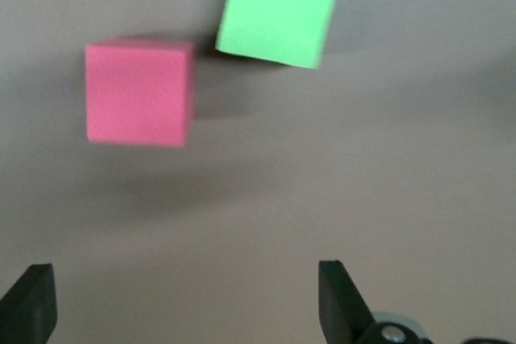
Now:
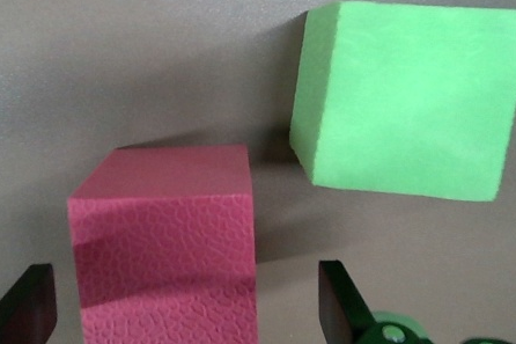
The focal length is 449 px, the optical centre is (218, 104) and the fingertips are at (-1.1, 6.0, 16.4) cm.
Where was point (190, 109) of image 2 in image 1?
[163, 15]
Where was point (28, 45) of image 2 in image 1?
out of view
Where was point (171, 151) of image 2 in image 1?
[149, 39]
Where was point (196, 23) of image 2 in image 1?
out of view
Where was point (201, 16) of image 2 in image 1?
out of view
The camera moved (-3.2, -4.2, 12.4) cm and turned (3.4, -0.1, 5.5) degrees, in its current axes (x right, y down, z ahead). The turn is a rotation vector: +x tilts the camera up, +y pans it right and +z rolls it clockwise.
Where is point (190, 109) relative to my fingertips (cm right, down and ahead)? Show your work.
Same point in image 1: (163, 15)
Lens distortion: small
Corrected for the turn = (163, 15) rotated by (-3.4, 0.1, -5.5) degrees = (157, 48)
Parallax in y = 48 − 109 = -61 px
Pixels from centre = 48 − 104 = -56 px
Depth = (focal length × move down − pixels from centre × move ahead) ÷ parallax = (449 × (-4.2) − (-56) × 12.4) ÷ (-61) = (-1885.8 − (-694.4)) ÷ (-61) = -1191.4 ÷ (-61) = 19.5 cm
Right of the camera = (x − centre x) × depth ÷ focal length = (190 − 218) × 19.5 ÷ 449 = -1.2 cm
Down from the camera = (y − centre y) × depth ÷ focal length = (109 − 104) × 19.5 ÷ 449 = 0.2 cm
Offset = (right, down, depth) − fingertips = (-1.2, 0.2, 19.5) − (-1.1, 6.0, 16.4) = (-0.1, -5.8, 3.1) cm
Is that point where the fingertips would close? no
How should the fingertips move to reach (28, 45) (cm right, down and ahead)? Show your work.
Same point in image 1: out of view, so can't triangulate
Depth by eye ≈ 19.4 cm
Right of the camera = (x − centre x) × depth ÷ focal length = (28 − 218) × 19.4 ÷ 449 = -8.2 cm
Down from the camera = (y − centre y) × depth ÷ focal length = (45 − 104) × 19.4 ÷ 449 = -2.5 cm
Offset = (right, down, depth) − fingertips = (-8.2, -2.5, 19.4) − (-1.1, 6.0, 16.4) = (-7.1, -8.5, 3.0) cm
Is that point where the fingertips would close? no
